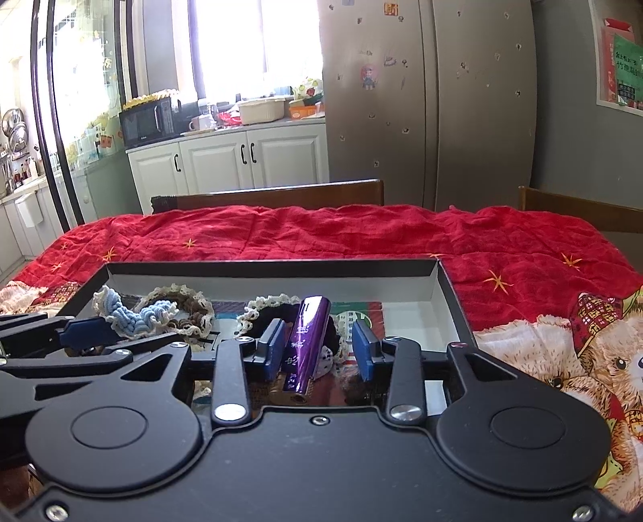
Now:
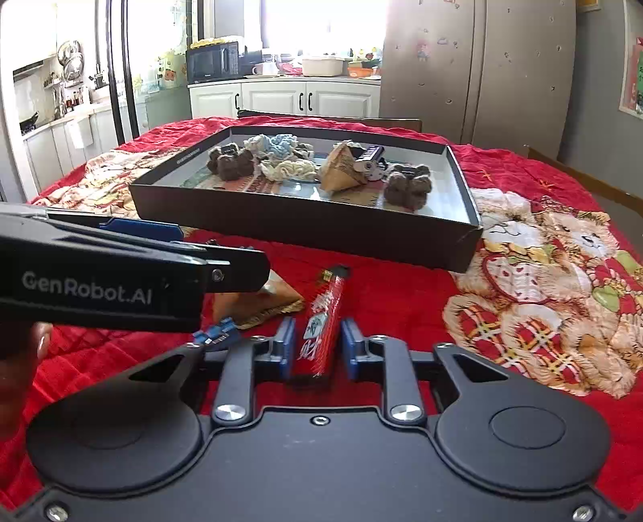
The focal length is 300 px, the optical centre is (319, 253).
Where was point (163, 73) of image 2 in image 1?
[100, 140]
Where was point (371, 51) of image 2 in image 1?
[311, 86]
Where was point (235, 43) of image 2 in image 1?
[167, 98]
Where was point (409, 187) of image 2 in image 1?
hidden
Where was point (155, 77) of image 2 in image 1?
[93, 145]
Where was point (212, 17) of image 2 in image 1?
[144, 71]
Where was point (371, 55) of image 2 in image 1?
[312, 90]
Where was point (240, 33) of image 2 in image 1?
[173, 85]
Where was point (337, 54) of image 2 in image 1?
[276, 95]
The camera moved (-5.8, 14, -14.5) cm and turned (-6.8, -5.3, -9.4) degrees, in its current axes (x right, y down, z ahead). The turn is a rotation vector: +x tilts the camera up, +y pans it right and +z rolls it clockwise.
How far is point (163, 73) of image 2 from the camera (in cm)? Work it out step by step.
In image 1: (100, 140)
Lens distortion: too large to triangulate
Depth by eye ≈ 170.8 cm
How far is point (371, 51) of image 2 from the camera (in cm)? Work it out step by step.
In image 1: (311, 86)
Lens distortion: too large to triangulate
Depth by eye ≈ 154.7 cm
